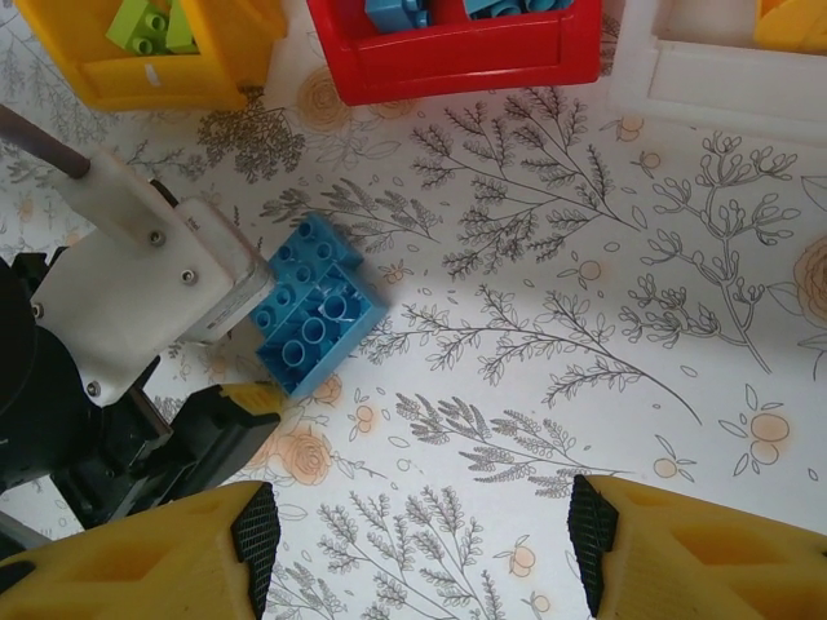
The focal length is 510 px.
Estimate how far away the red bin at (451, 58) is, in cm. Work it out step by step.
Actual span ≈ 12.0 cm
Opposite edges: (323, 52), (600, 52)
Span in pixels = 600 - 323 = 277 px
Depth = focal length × actual span / span in pixels = 510 × 12.0 / 277 = 22.1 cm
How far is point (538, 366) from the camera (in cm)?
23.1
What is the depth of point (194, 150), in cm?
31.4
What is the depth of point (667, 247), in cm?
21.6
